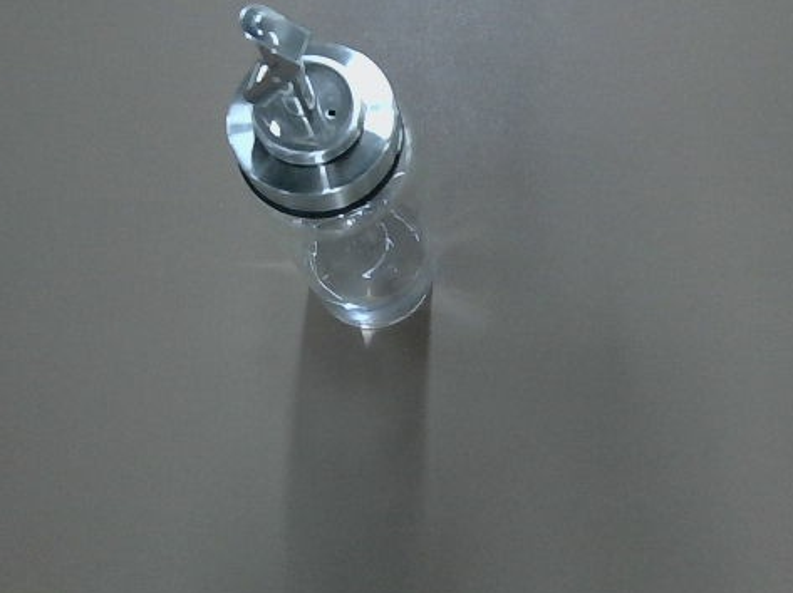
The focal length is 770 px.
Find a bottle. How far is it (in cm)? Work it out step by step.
Pixel: (319, 133)
Edges: (255, 192), (408, 127)
Size in pixels = √((408 − 255)² + (192 − 127)²) = 166 px
True size ≈ 5.2 cm
Distance = focal length × true size / size in pixels = 770 × 5.2 / 166 = 24.1 cm
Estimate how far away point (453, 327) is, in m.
0.376
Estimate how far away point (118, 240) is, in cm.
39.7
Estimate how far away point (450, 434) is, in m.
0.362
